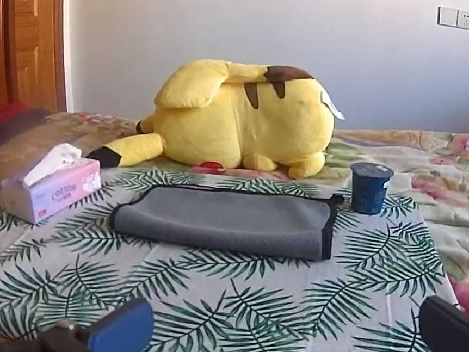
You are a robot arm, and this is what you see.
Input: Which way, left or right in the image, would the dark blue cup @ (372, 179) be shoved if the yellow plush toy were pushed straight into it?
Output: right
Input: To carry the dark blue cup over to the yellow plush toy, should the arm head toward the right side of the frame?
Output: no
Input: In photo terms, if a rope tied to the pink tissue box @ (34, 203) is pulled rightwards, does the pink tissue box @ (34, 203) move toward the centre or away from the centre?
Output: toward the centre
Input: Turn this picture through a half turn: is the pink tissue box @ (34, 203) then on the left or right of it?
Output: right
